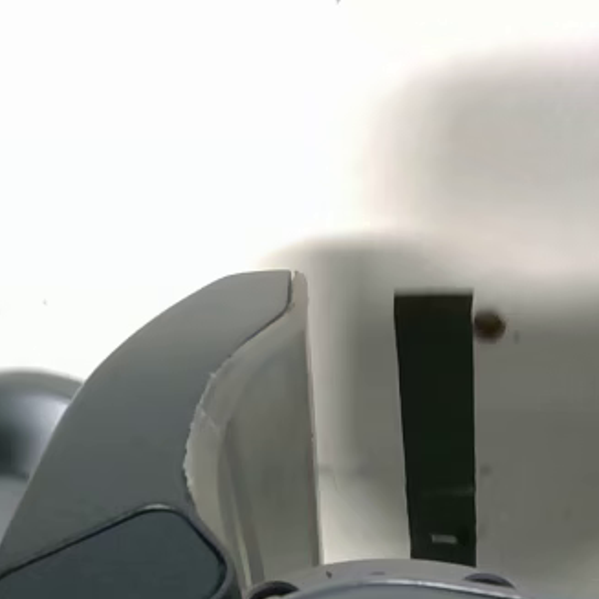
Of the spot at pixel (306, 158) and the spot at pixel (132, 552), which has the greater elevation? spot at pixel (132, 552)
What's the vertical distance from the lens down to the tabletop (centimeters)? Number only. 17.3
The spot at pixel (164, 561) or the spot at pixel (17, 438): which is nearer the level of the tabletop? spot at pixel (17, 438)
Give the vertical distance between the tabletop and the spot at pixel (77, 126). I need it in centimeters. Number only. 0.0
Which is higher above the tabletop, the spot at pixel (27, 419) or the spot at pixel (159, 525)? spot at pixel (159, 525)
